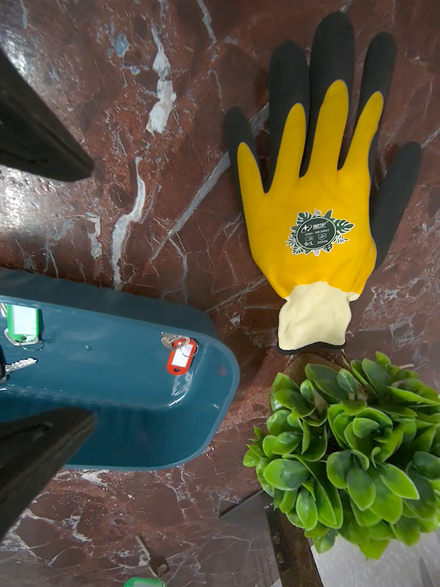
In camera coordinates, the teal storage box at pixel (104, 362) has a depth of 9.9in.
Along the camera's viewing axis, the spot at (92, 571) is 18.2in out.
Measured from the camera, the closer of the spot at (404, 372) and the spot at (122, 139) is the spot at (122, 139).
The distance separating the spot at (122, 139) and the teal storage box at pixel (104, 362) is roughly 7.8in.
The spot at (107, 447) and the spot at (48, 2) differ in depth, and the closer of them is the spot at (48, 2).
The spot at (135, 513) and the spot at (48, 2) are 22.5in apart.
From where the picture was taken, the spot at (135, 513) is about 15.4in away.
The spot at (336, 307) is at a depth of 9.1in.
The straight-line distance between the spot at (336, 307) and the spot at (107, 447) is 9.7in.
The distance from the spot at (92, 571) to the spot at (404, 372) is 25.2in.
